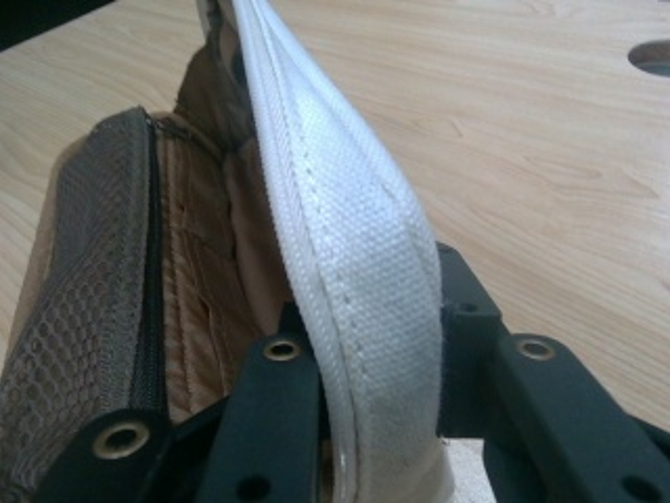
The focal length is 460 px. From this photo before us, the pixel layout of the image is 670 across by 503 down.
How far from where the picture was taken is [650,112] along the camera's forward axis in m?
0.243

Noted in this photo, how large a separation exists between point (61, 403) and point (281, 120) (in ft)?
0.240

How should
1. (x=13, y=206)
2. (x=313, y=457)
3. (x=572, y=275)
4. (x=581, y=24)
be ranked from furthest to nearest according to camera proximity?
1. (x=581, y=24)
2. (x=13, y=206)
3. (x=572, y=275)
4. (x=313, y=457)

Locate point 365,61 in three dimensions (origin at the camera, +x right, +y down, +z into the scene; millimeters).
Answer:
(22, -139, 333)

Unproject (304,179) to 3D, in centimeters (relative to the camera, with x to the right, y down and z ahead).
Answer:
(-0.5, -1.2, 7.3)

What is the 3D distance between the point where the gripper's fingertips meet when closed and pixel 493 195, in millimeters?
129

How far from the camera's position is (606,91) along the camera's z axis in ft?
0.861

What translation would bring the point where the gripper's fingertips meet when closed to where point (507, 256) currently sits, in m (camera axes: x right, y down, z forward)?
(0.063, -0.004, 0.080)

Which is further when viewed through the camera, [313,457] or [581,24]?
[581,24]

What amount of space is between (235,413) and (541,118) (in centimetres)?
25.4

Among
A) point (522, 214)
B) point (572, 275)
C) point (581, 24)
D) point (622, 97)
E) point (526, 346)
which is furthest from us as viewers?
point (581, 24)

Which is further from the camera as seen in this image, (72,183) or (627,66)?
(627,66)

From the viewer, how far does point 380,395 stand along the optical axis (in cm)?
7.1

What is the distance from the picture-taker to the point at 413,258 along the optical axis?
0.249 ft

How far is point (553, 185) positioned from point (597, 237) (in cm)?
3.7

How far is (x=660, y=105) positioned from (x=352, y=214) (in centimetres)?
25.8

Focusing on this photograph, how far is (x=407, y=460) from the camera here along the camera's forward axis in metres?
0.078

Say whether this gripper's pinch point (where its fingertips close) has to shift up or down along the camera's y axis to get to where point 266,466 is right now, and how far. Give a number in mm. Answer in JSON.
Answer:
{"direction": "down", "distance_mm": 17}

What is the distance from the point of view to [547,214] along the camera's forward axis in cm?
20.5

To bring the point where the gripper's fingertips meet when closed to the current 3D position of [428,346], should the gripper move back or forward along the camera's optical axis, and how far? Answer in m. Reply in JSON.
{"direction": "back", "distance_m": 0.037}

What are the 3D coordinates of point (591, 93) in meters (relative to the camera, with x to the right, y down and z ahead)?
(0.151, -0.093, 0.264)

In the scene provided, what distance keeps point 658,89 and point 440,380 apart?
0.271 meters

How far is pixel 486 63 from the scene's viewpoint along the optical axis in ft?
0.999

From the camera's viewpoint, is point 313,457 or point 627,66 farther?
point 627,66

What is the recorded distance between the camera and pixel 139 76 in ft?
1.242

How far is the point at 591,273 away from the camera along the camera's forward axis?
18.0 centimetres
